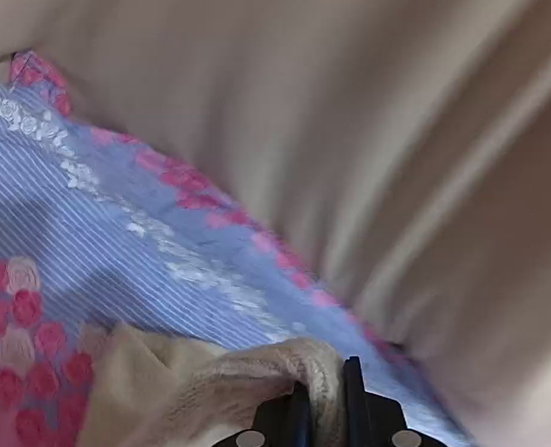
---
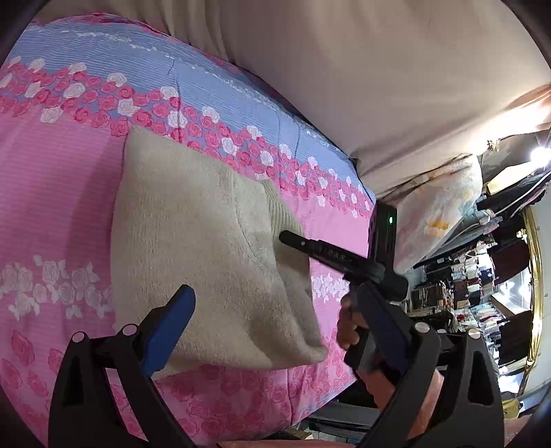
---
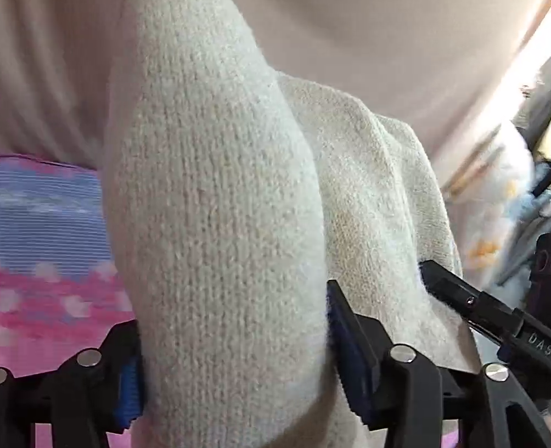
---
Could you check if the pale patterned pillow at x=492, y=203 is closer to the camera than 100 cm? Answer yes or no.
Yes.
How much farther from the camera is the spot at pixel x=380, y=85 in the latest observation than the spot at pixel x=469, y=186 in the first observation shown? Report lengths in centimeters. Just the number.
24.3
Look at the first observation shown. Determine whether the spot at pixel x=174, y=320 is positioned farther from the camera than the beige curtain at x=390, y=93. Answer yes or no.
Yes.
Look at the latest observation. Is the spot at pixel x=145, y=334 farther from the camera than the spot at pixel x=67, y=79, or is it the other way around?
spot at pixel x=67, y=79
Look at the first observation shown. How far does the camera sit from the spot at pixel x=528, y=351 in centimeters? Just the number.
32.8
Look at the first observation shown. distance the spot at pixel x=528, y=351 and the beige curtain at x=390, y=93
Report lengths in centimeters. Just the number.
32.1
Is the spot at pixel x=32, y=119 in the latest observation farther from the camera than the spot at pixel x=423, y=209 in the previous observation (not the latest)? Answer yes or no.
No.
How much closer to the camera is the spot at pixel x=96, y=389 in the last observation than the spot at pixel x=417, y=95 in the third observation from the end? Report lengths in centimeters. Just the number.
16.7
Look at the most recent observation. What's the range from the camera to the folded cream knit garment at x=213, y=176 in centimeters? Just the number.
8.2
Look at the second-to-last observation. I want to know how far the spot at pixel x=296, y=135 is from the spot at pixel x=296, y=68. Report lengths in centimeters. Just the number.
17.5
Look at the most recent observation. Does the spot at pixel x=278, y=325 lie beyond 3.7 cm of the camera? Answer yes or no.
Yes.
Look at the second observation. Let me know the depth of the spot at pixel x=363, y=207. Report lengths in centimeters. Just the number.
70.4
